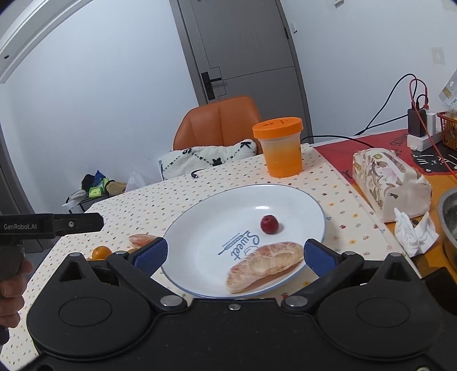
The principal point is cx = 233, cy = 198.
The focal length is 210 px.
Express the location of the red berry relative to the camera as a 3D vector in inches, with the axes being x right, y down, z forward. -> (1.7, 1.8, 10.6)
